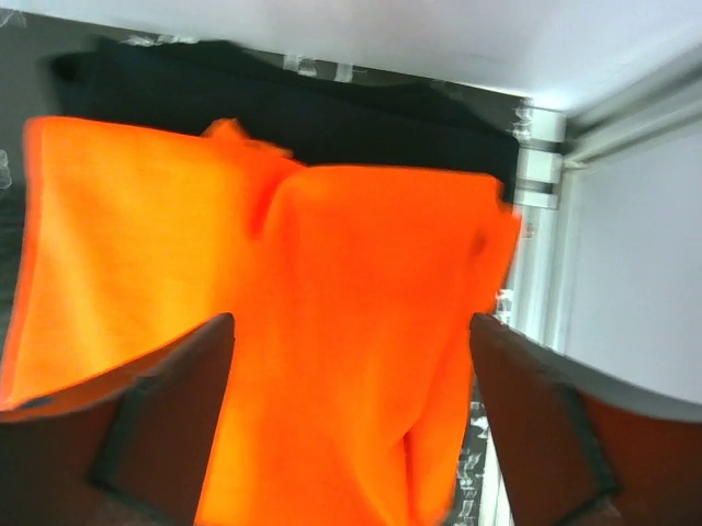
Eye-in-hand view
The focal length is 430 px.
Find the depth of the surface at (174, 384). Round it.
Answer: 10cm
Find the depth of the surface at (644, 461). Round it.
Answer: 6cm
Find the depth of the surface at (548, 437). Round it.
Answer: 9cm
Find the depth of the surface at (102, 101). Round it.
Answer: 24cm
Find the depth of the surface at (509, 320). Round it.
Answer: 28cm
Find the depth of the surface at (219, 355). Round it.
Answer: 14cm
